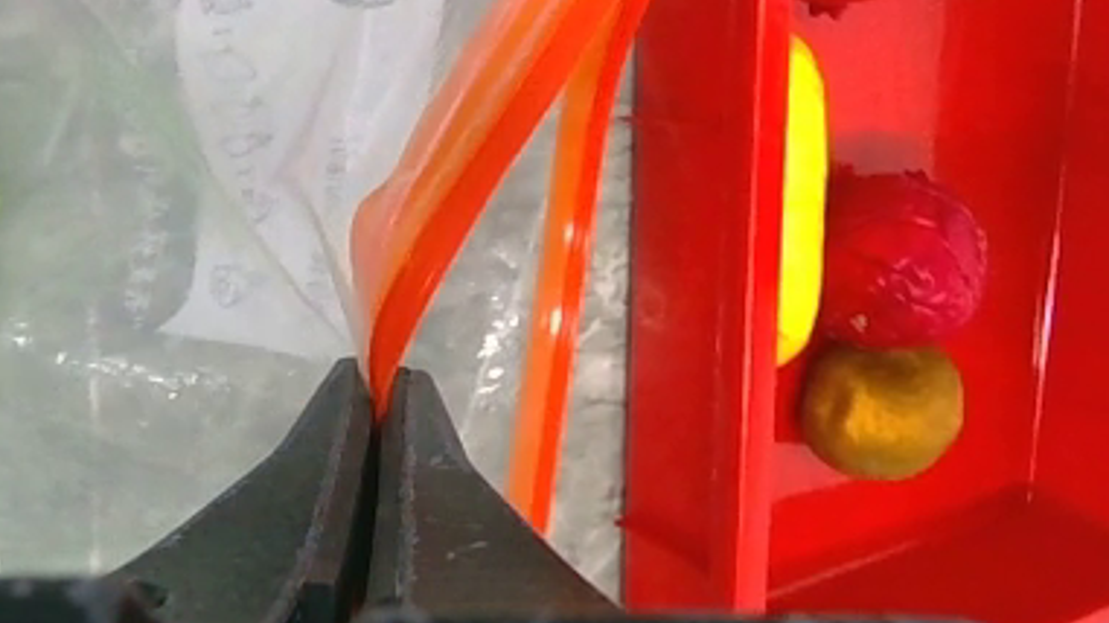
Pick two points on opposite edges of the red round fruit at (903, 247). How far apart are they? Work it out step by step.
Physical size: about 6.1 cm
Endpoints: (903, 173), (903, 344)
Size in pixels = 344 - 173 = 171 px
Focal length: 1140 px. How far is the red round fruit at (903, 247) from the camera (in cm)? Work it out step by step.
Distance from the camera = focal length * physical size / size in pixels = 1140 * 6.1 / 171 = 40.7 cm
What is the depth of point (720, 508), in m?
0.35
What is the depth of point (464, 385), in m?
0.38
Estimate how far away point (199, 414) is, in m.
0.33
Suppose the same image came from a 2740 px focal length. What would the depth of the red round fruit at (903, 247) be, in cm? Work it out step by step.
Distance from the camera = focal length * physical size / size in pixels = 2740 * 6.1 / 171 = 97.7 cm
